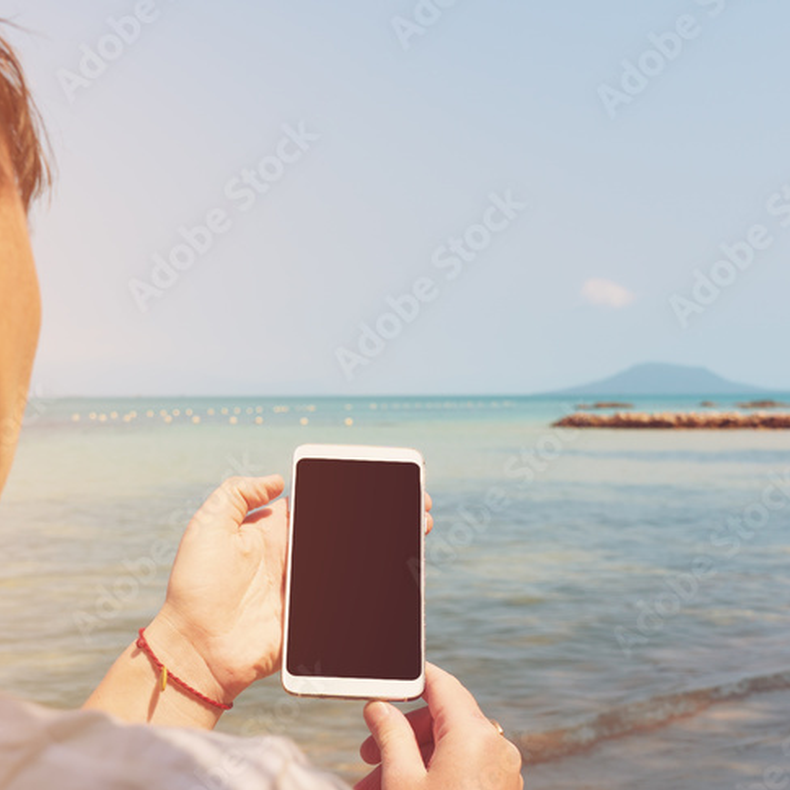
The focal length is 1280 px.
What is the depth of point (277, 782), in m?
0.380
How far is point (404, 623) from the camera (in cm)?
72.1
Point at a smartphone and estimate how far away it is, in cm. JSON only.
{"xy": [355, 575], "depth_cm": 72.9}
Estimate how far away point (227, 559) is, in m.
0.749
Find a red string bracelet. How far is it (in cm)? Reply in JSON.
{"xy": [175, 678], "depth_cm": 71.0}
